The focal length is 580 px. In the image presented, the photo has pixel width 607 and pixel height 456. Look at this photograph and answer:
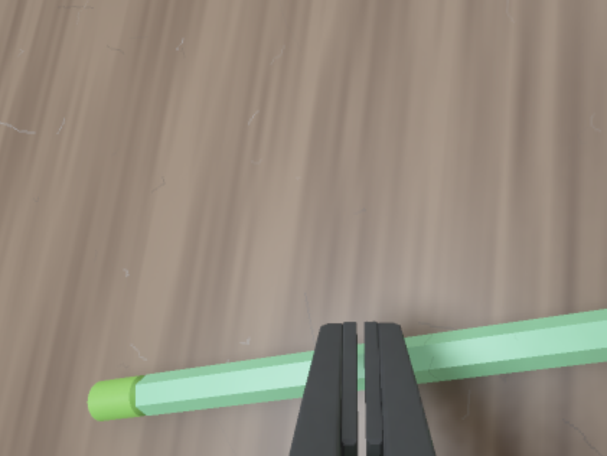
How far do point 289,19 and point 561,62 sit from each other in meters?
0.058

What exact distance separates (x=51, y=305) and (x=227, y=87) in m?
0.062

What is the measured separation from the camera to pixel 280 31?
0.126 meters

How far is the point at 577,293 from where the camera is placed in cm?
8.9

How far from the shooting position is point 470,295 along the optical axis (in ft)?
0.316

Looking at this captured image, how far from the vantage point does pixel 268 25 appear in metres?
0.127

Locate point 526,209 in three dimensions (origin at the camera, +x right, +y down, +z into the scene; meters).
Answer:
(0.038, -0.003, 0.095)

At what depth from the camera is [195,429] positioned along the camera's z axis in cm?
11.2

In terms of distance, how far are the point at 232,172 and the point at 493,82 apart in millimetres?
55

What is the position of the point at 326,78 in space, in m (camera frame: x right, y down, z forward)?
(0.005, -0.030, 0.118)

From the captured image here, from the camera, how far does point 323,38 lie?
0.395 feet

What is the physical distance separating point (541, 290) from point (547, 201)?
0.015 m

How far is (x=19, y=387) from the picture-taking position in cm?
13.2

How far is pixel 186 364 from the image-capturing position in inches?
4.57
